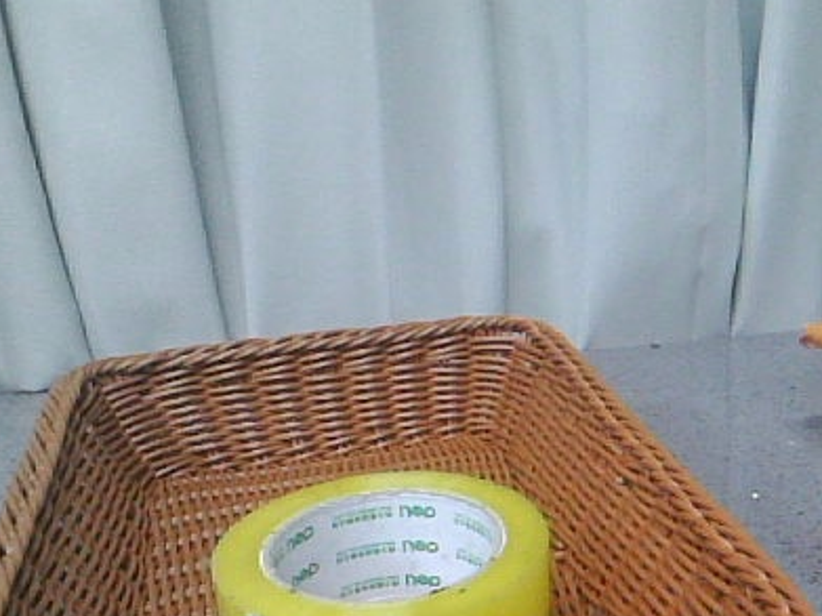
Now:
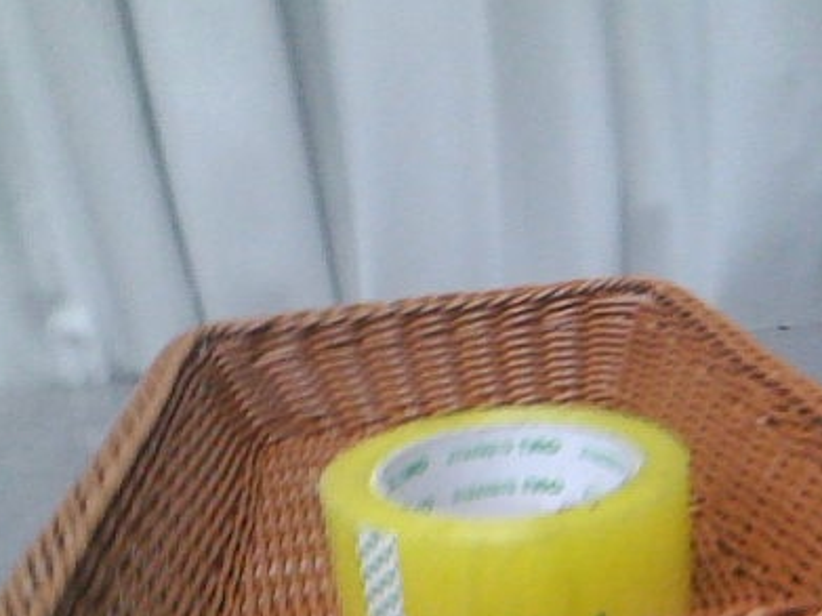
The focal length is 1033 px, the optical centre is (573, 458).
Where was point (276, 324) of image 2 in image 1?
[165, 359]
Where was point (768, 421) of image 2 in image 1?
[624, 482]
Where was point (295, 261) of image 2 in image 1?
[180, 279]
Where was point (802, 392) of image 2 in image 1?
[653, 458]
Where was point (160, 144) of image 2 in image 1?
[40, 164]
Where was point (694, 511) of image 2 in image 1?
[559, 559]
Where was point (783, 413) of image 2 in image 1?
[636, 476]
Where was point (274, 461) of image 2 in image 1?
[162, 499]
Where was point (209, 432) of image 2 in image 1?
[99, 479]
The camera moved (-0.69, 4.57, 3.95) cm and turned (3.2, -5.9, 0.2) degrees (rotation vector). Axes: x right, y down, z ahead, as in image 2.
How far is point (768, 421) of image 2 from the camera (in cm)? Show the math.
In image 1: (624, 482)
Lens distortion: small
Corrected for the turn = (624, 482) rotated by (-3.2, 5.9, -0.2) degrees = (732, 540)
Parallax in y = 540 - 421 = 119 px
Pixels from centre = 540 - 458 = 82 px
Depth = (focal length * move down - pixels from centre * move ahead) / parallax = (1033 * 4.57 - 82 * 3.95) / 119 = (4720.81 - 323.9) / 119 = 4396.91 / 119 = 36.9 cm
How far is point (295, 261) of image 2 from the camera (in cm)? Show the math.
In image 1: (180, 279)
Lens distortion: small
Corrected for the turn = (180, 279) rotated by (-3.2, 5.9, -0.2) degrees = (300, 344)
Parallax in y = 344 - 261 = 83 px
Pixels from centre = 344 - 458 = -114 px
Depth = (focal length * move down - pixels from centre * move ahead) / parallax = (1033 * 4.57 - (-114) * 3.95) / 83 = (4720.81 - (-450.3)) / 83 = 5171.11 / 83 = 62.3 cm
